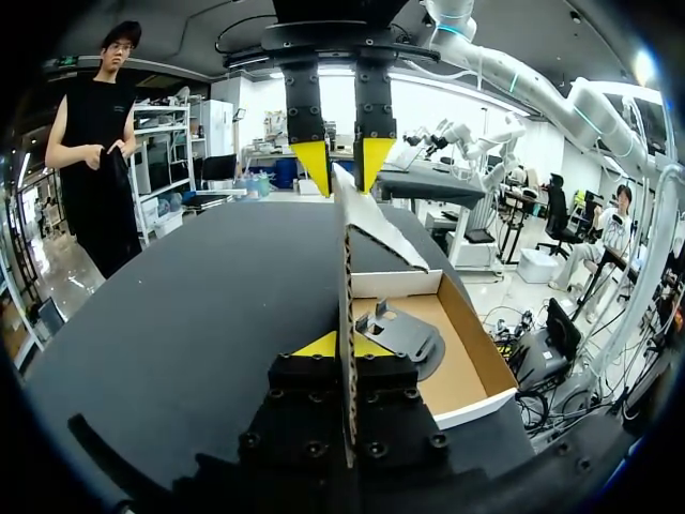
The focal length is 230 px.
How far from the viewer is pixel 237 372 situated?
0.183m

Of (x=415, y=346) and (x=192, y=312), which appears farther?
(x=192, y=312)

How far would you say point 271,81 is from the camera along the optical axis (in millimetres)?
3716

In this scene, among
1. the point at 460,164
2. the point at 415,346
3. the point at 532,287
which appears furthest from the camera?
the point at 460,164

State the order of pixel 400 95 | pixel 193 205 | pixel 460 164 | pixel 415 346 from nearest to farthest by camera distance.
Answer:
pixel 415 346 < pixel 193 205 < pixel 460 164 < pixel 400 95

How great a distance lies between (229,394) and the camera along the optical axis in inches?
6.25

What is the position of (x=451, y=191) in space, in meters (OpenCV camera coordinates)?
(0.648, -0.368, 1.231)

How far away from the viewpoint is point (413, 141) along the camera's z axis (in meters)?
1.836

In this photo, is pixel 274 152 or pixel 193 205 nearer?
pixel 193 205

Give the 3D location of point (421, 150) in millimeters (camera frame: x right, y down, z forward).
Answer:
(586, -772, 1531)

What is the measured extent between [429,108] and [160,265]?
5.026 metres

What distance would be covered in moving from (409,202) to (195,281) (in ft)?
4.255

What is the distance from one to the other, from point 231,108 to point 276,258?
179.59 inches

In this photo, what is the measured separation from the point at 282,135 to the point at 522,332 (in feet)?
16.608

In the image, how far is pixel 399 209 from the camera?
68.8cm

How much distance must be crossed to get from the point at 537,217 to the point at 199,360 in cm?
613.6

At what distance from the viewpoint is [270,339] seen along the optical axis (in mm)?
227

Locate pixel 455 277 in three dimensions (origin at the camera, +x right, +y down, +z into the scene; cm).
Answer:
(18.8, 4.4, 34.9)

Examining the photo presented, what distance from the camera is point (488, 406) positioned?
0.113m

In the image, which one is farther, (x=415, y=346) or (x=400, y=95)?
(x=400, y=95)

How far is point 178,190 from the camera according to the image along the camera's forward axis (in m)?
2.698

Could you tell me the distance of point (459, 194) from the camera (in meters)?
1.239
